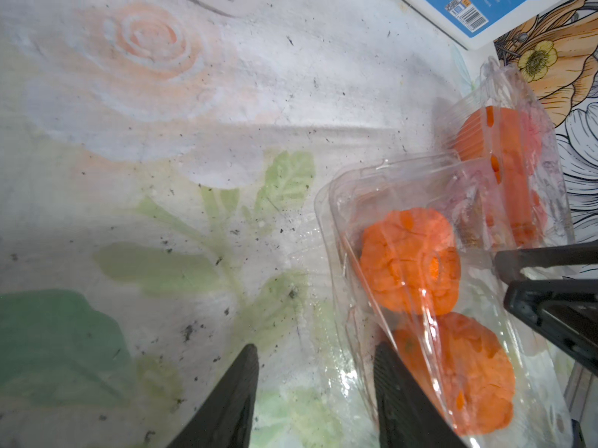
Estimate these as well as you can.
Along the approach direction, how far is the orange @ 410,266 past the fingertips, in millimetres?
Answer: approximately 44mm
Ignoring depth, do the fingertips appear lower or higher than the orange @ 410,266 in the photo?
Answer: lower
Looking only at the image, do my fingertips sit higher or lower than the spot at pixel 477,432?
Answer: higher
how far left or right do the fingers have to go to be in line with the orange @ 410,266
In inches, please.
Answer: 1.9in to the right
